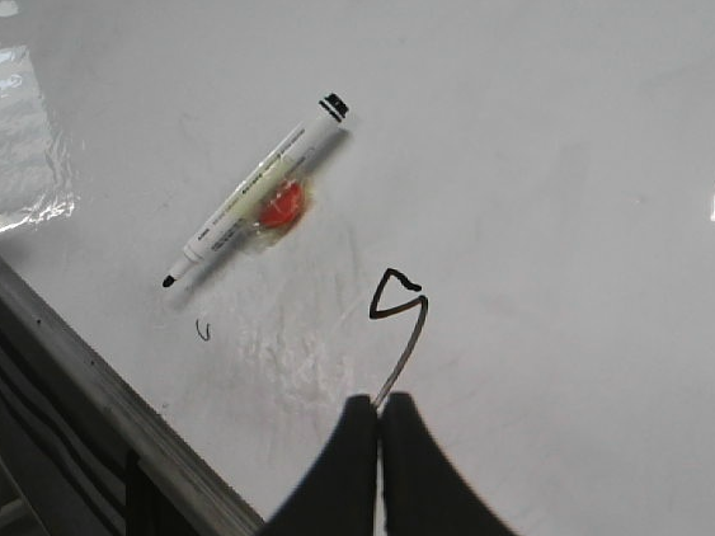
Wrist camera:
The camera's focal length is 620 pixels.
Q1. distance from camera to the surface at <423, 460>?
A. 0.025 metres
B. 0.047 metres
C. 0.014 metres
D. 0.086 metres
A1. D.

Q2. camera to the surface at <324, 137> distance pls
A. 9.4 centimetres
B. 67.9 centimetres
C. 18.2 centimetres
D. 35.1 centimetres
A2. D.

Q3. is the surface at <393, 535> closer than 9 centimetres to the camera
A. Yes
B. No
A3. A.

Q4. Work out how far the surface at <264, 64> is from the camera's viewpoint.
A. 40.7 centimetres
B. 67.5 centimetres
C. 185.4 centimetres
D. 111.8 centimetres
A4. A.

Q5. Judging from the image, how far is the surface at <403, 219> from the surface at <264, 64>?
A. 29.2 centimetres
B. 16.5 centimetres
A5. B.

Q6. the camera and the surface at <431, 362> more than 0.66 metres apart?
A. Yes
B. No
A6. B.

